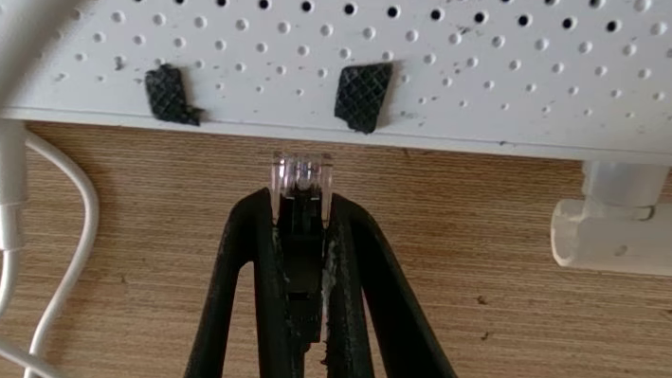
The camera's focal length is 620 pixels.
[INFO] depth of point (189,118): 4.1 in
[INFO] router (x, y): (491,6)
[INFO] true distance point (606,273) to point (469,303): 1.3 in
